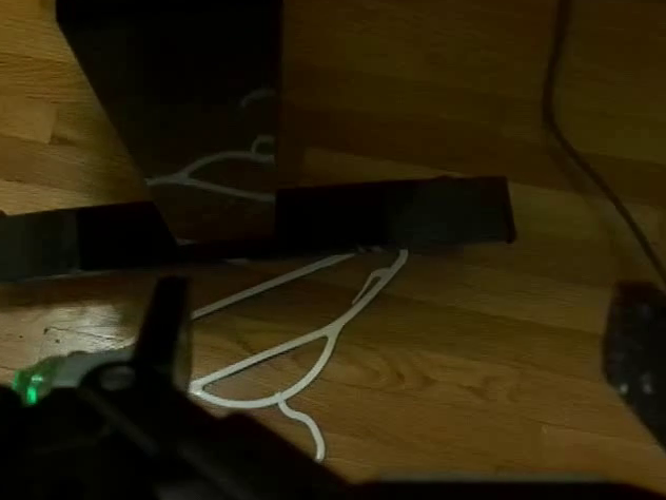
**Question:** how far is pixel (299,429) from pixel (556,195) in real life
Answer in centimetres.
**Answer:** approximately 42.4 centimetres

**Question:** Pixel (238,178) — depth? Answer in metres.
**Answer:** approximately 0.576 metres

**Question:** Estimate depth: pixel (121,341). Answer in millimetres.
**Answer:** approximately 893 millimetres

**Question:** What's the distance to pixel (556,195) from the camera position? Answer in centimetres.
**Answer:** approximately 98.5 centimetres

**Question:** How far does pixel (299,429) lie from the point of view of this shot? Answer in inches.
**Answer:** approximately 35.6 inches

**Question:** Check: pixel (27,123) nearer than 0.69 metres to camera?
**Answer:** no

